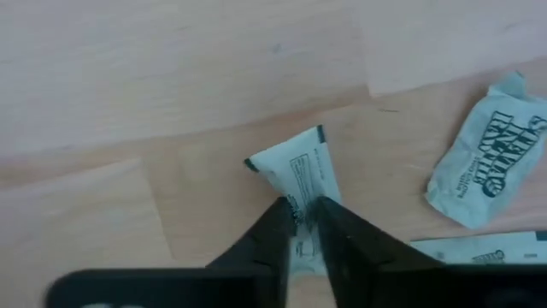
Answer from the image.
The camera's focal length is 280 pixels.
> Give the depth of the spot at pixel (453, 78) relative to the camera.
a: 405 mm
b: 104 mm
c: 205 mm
b
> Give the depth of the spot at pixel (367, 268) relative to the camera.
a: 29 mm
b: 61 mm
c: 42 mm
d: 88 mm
b
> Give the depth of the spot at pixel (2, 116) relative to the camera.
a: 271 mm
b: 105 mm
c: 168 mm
b
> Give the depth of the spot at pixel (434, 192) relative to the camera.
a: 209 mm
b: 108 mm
b
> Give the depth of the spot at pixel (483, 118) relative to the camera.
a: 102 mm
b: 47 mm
a
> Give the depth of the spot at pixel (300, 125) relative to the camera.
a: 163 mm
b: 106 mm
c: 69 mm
b
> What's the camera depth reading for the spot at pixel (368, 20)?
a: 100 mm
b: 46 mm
a
